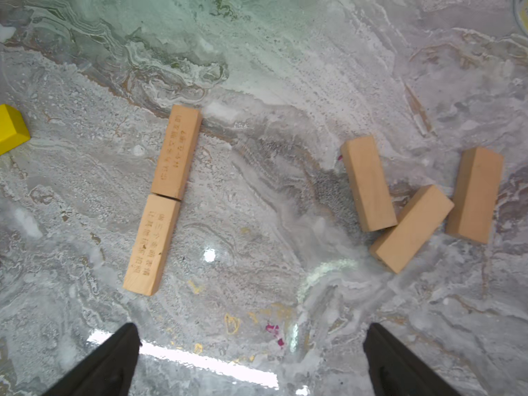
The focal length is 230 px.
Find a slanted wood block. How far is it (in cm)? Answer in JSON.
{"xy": [481, 165], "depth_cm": 20.1}
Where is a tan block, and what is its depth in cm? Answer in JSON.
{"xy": [173, 165], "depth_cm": 19.9}
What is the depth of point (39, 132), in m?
0.217
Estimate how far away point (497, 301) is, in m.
0.202
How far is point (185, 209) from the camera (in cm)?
21.0
